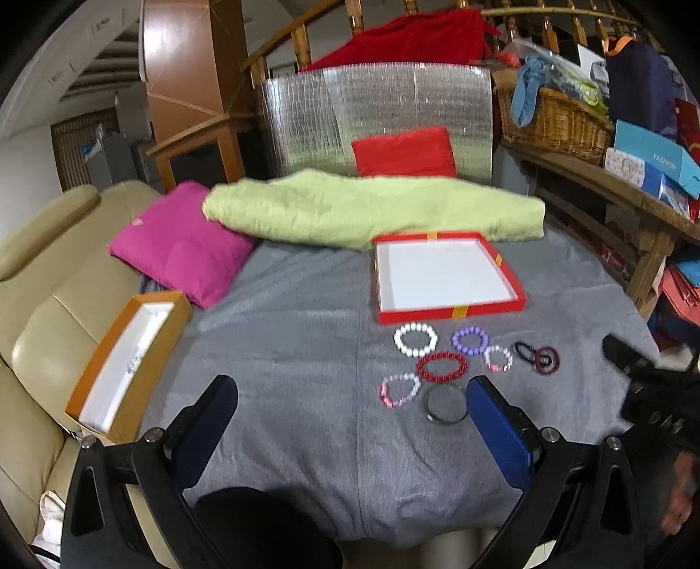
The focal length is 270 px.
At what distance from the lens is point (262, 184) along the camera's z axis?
0.68m

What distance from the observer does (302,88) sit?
0.86 meters

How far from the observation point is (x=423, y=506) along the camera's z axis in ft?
0.71

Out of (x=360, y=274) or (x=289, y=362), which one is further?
(x=360, y=274)

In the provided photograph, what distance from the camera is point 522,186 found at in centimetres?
104.0

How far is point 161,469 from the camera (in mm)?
47

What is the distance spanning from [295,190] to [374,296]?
43.3 cm

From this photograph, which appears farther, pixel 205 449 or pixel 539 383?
pixel 539 383

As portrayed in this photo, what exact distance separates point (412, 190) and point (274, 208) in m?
0.37

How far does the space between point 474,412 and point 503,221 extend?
0.64 meters

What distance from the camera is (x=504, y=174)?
1.03m

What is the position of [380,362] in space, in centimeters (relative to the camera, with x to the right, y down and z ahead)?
(4.5, 9.0, 38.3)

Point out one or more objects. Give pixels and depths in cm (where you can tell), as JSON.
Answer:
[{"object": "plain grey bangle", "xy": [445, 404]}, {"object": "orange box", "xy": [126, 363], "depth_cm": 43.5}]

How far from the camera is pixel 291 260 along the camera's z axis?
0.65m

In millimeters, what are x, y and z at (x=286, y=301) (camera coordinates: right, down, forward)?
(-127, 2, 529)

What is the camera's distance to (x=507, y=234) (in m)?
0.60

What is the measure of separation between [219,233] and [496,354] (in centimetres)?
66.5

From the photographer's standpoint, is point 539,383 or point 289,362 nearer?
point 539,383
